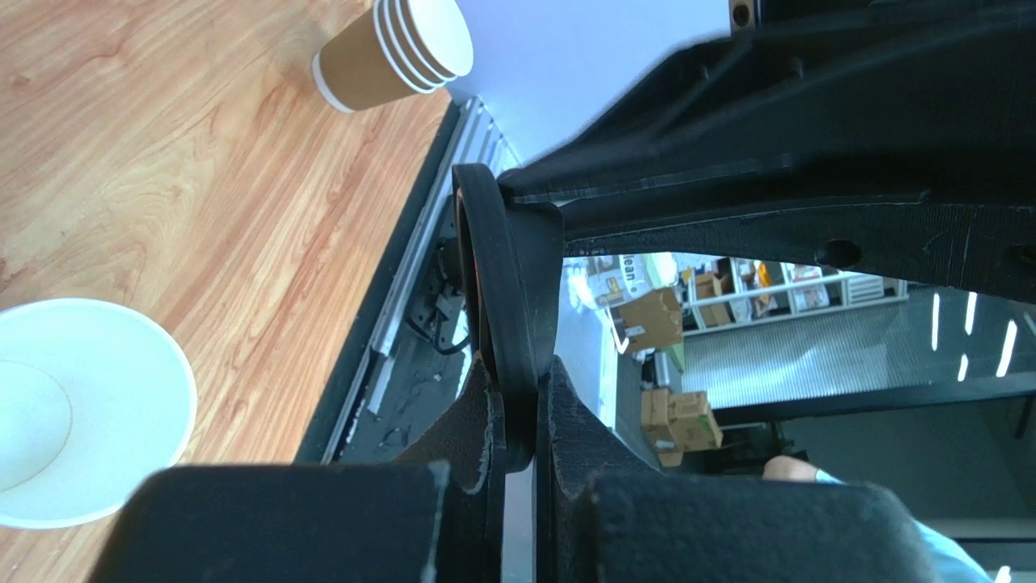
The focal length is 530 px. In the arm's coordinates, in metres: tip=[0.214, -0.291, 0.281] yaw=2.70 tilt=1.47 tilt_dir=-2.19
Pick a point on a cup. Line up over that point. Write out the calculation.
Cup: pixel (99, 397)
Spot straight below the gripper: (168, 436)
Offset right in the picture ≈ -0.016 m
Offset up in the picture ≈ 0.020 m
Picture right, in the arm's axes = (cos(yaw), sin(yaw)) = (cos(2.70), sin(2.70)) = (-0.904, 0.427)
Picture up, in the arm's axes = (-sin(yaw), cos(yaw)) = (-0.427, -0.904)
Move = offset right × picture right + offset up × picture up = -0.016 × (-0.904, 0.427) + 0.020 × (-0.427, -0.904) = (0.006, -0.025) m
Target = tip + move = (0.214, -0.291) + (0.006, -0.025) = (0.220, -0.316) m
Length of the move = √(0.006² + (-0.025)²) = 0.026 m
Lined up to begin with (within 0.02 m)? 0.026 ≥ 0.02, so no
